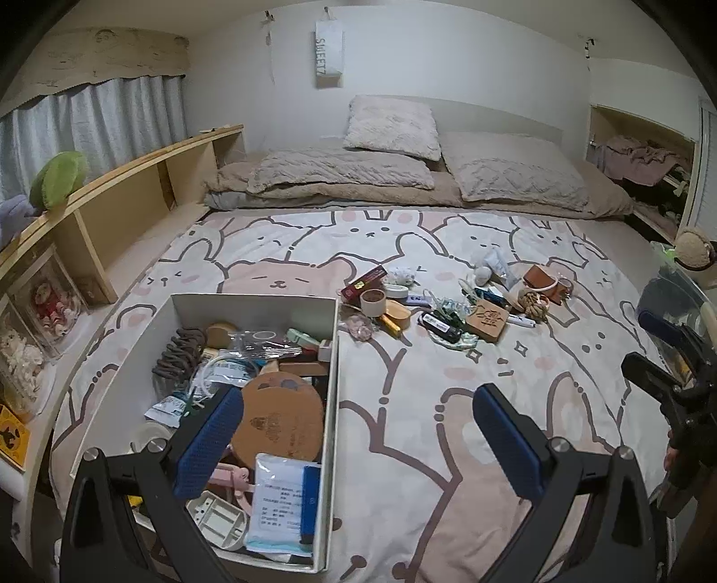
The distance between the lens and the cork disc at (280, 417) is 10.1 inches.
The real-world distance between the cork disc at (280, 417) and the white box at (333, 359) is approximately 3.2 inches.
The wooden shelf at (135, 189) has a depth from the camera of 27.7 inches.
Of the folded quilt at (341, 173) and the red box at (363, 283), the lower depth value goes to the red box.
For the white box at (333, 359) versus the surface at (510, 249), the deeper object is the surface at (510, 249).
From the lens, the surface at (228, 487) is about 8.0 inches away.
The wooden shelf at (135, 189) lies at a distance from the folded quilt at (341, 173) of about 31.0 inches.
